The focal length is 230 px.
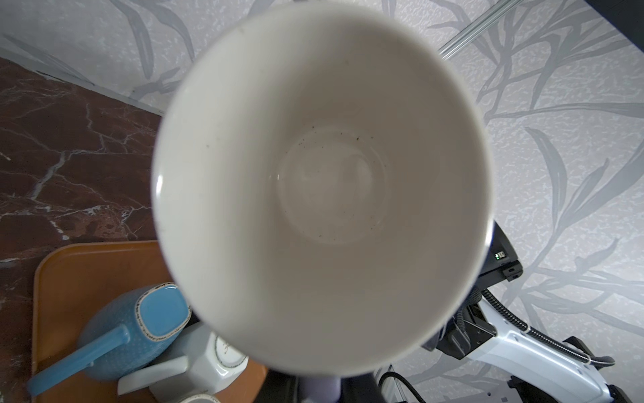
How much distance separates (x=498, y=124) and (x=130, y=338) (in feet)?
3.010

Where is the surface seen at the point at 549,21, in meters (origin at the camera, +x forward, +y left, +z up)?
(0.636, -0.644, 0.471)

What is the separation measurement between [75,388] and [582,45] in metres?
1.164

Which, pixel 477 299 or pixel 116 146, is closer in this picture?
pixel 477 299

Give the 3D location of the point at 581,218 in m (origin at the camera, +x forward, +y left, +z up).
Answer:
(0.580, -0.670, -0.042)

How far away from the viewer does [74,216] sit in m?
0.299

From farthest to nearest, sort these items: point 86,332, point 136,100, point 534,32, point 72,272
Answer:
1. point 534,32
2. point 136,100
3. point 72,272
4. point 86,332

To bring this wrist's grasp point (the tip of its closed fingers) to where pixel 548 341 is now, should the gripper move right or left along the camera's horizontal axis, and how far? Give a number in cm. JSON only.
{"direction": "right", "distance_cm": 29.7}

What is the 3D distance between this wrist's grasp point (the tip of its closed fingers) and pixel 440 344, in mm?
239

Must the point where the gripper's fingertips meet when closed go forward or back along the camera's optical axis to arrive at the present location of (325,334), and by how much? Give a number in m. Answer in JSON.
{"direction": "back", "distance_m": 0.023}

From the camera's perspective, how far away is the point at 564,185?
60.0cm

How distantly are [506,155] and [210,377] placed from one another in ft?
2.771

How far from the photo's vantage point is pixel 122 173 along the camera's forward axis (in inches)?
14.69

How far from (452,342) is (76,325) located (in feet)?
1.394

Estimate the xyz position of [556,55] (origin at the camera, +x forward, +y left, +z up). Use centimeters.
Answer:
(62.4, -65.3, 37.6)

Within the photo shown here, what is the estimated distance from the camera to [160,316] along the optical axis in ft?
0.761

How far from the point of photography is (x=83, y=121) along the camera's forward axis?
1.189 feet

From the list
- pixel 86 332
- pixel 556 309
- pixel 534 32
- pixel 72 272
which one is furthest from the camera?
pixel 534 32

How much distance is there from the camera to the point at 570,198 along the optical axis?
1.945 ft

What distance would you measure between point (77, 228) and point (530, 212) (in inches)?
37.96

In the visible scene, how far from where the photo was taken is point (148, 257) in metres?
0.343

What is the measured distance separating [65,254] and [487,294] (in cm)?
53.2

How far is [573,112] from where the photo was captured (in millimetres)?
601

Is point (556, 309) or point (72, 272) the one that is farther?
point (556, 309)

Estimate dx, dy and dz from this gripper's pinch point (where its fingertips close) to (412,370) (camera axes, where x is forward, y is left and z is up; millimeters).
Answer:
(650, -303, -473)

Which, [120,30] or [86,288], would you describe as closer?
[86,288]

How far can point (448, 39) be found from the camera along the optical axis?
0.722 metres
